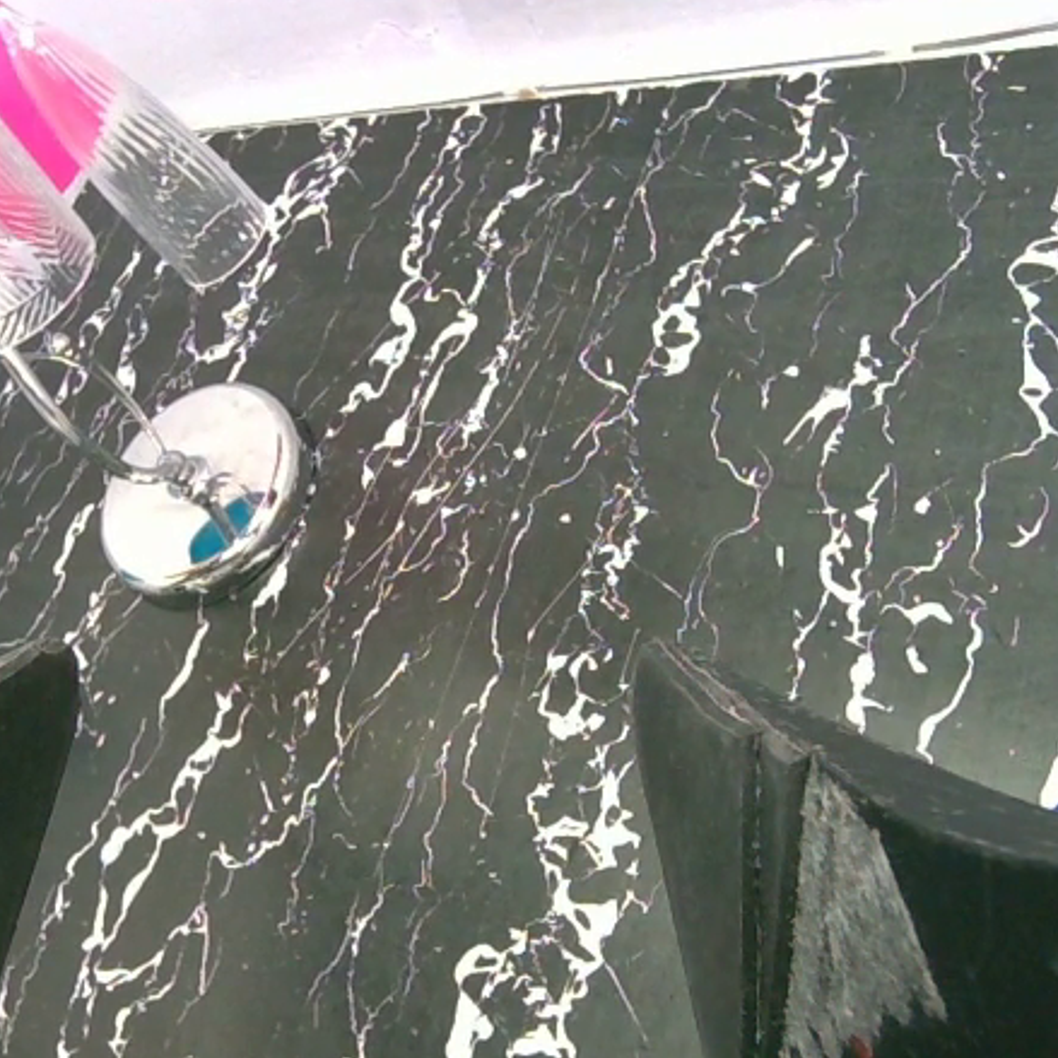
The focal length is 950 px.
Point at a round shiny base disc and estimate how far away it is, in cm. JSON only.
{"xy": [165, 543], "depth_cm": 55.3}
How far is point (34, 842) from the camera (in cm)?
13.0
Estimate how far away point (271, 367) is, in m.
0.610
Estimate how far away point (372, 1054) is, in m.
0.397
